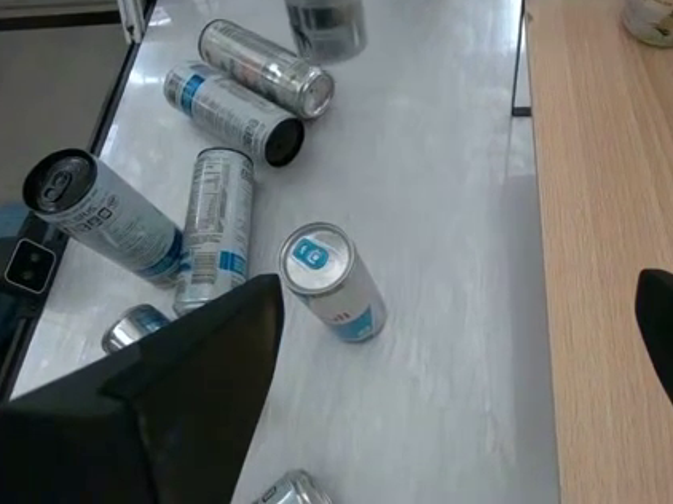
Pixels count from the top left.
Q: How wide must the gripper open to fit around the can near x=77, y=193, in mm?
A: About 55mm
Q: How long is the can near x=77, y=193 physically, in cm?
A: About 13.0cm
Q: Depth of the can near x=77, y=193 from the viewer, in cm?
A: About 35.9cm
